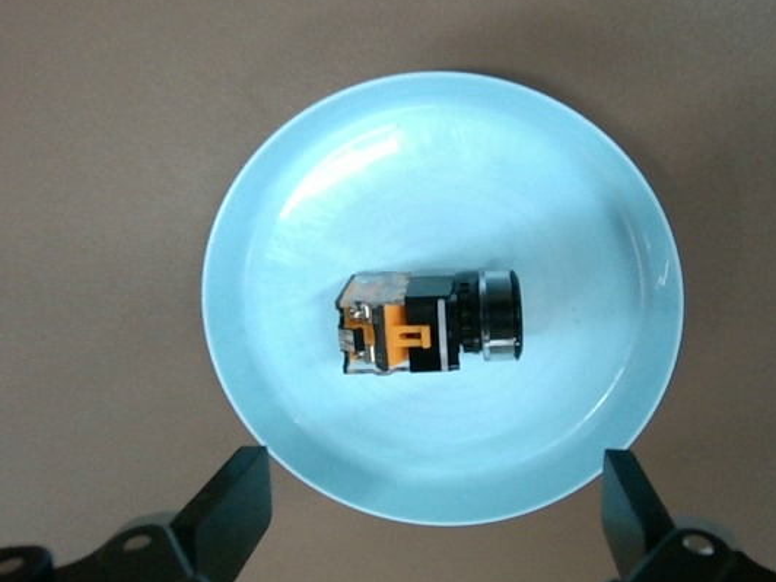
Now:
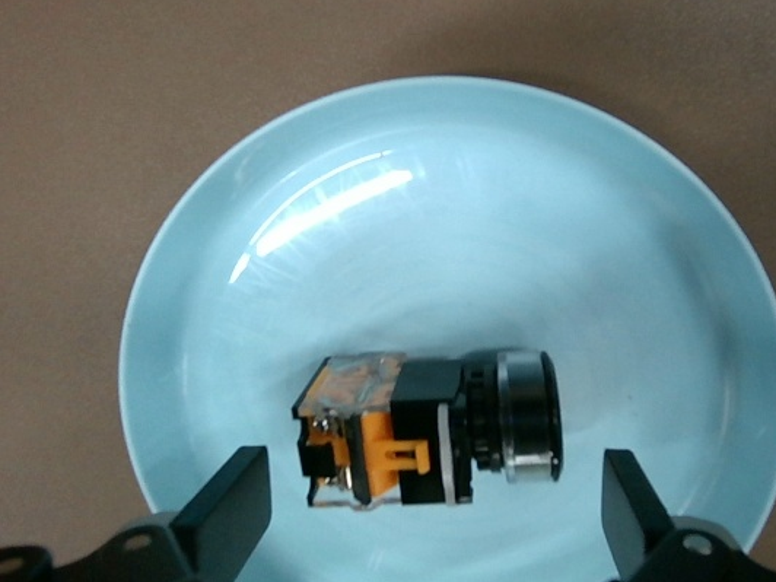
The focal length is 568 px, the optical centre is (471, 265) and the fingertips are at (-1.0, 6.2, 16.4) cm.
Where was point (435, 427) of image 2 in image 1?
[436, 315]
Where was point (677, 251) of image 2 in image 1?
[610, 205]
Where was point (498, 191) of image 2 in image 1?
[482, 155]
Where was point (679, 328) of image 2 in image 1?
[609, 260]
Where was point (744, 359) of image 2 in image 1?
[652, 284]
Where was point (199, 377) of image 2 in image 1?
[255, 289]
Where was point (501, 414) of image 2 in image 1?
[480, 312]
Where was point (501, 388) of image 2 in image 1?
[481, 294]
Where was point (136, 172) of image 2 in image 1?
[212, 133]
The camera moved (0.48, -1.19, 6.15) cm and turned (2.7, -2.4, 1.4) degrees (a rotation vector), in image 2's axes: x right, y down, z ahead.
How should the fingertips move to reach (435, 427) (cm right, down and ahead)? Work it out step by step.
Match in image 1: (436, 315)
Lens distortion: small
Corrected for the turn = (436, 315) rotated by (-2.7, 2.4, -1.4) degrees = (461, 343)
Shift in y = 343 − 427 = -84 px
Pixels from centre = 343 − 265 = 78 px
Depth = (focal length × move down − pixels from centre × move ahead) ÷ shift = (568 × (-1.19) − 78 × 6.15) ÷ (-84) = (-675.92 − 479.7) ÷ (-84) = -1155.62 ÷ (-84) = 13.8 cm
Right of the camera = (x − centre x) × depth ÷ focal length = (435 − 471) × 13.8 ÷ 568 = -0.9 cm
Down from the camera = (y − centre y) × depth ÷ focal length = (427 − 265) × 13.8 ÷ 568 = 3.9 cm
Offset = (right, down, depth) − fingertips = (-0.9, 3.9, 13.8) − (-1.0, 6.2, 16.4) = (0.1, -2.3, -2.6) cm
Would the fingertips close on that exact spot? no
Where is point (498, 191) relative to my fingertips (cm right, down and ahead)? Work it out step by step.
Match in image 1: (482, 155)
Lens distortion: small
Corrected for the turn = (482, 155) rotated by (-2.7, 2.4, -1.4) degrees = (503, 182)
Shift in y = 182 − 191 = -9 px, too small to triangulate
Depth by eye ≈ 15.4 cm
Right of the camera = (x − centre x) × depth ÷ focal length = (498 − 471) × 15.4 ÷ 568 = 0.7 cm
Down from the camera = (y − centre y) × depth ÷ focal length = (191 − 265) × 15.4 ÷ 568 = -2.0 cm
Offset = (right, down, depth) − fingertips = (0.7, -2.0, 15.4) − (-1.0, 6.2, 16.4) = (1.7, -8.2, -1.0) cm
Would the fingertips close on that exact spot? no
